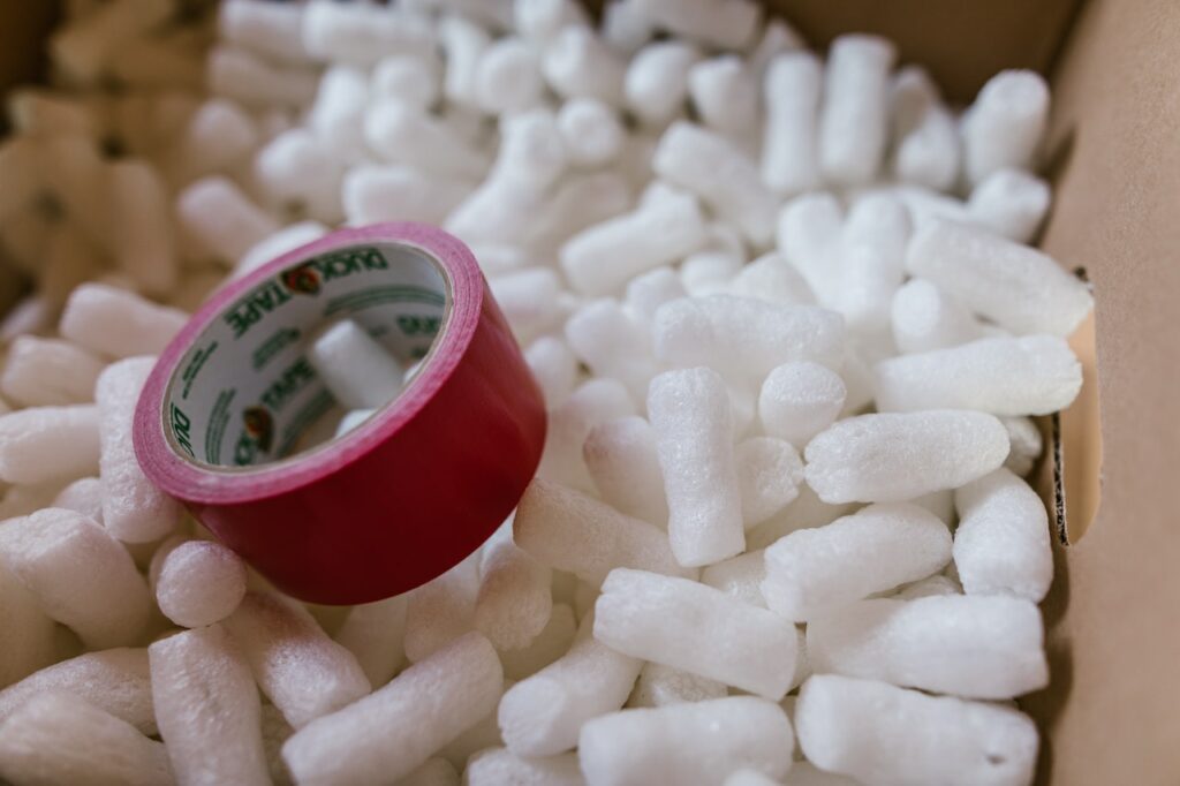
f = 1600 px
> Tell me the width of the white packing peanut @ (935, 644) in the real world. No need to be exact. Don't use digits.
two centimetres
> Tell me the width of the packing tape roll @ (372, 468) in the real world. No need to be exact. Don't use digits.
nine centimetres
> The white packing peanut @ (935, 644) length? No need to be exact. Don't use digits.
five centimetres
> Of the cardboard tape core @ (273, 337) and the packing tape roll @ (372, 468), which lies nearer to the camera?
the packing tape roll
> Give me the longest visible dimension of the cardboard tape core @ (273, 337). No need to be exact. Don't use digits.
eight centimetres
> how long is the thing, the pink tape rim @ (345, 446)
No need to be exact. Don't use digits.
nine centimetres
